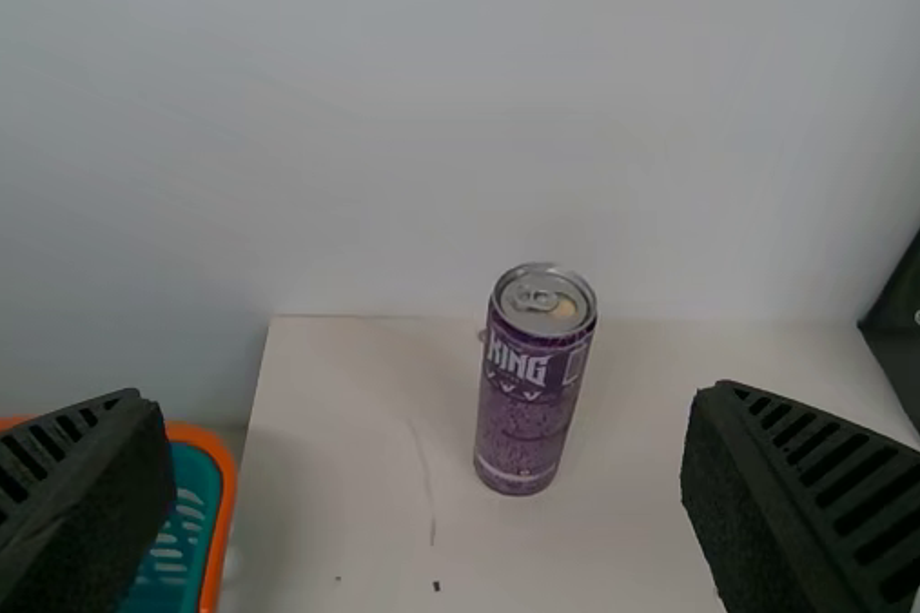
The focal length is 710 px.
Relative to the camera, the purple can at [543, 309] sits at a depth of 14 in.
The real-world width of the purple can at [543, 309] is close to 2 in.
